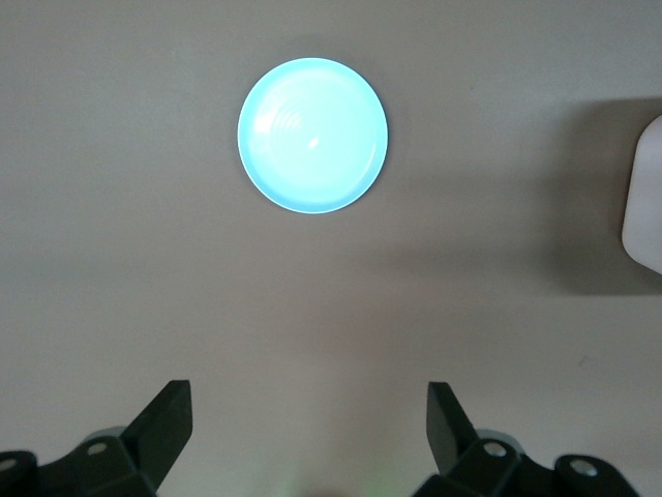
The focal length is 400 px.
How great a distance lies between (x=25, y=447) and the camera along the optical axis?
0.652m

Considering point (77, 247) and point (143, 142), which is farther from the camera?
point (77, 247)

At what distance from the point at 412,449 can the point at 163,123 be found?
601 millimetres

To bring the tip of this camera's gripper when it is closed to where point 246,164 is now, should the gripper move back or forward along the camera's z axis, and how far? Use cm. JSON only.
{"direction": "forward", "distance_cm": 34.4}

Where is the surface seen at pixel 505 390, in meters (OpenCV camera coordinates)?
(0.258, 0.208, 0.602)

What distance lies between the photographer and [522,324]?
1.880ft

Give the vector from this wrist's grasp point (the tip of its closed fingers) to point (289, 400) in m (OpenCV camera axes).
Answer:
(-0.059, 0.164, 0.451)

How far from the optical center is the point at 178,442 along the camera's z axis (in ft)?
0.461

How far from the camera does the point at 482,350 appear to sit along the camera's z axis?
0.585m

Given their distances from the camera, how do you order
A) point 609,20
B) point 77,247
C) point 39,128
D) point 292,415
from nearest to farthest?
1. point 609,20
2. point 39,128
3. point 77,247
4. point 292,415

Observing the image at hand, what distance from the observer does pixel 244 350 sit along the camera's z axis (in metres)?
0.595

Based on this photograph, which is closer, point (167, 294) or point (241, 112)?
point (241, 112)

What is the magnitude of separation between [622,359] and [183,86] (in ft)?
2.358

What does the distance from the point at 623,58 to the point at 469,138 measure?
7.87 inches

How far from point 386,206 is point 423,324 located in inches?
7.09

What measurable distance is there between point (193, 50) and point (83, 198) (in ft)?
0.818

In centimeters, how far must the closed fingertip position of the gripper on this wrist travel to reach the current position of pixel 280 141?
40.6

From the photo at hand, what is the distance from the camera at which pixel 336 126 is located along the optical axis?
19.81 inches

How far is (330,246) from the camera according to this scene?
55.1 centimetres

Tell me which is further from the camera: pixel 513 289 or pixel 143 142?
pixel 513 289

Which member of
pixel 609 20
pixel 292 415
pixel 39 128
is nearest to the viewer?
pixel 609 20

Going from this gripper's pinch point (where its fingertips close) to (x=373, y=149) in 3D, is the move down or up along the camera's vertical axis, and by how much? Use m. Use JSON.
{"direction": "up", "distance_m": 0.192}

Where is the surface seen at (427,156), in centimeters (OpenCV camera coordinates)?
(12.1, -12.4, 51.7)

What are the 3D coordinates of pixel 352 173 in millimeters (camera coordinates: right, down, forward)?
(23, -102, 518)

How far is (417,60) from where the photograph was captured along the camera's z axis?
0.488 m

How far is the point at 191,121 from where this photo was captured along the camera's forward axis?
513 millimetres

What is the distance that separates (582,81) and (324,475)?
678 mm
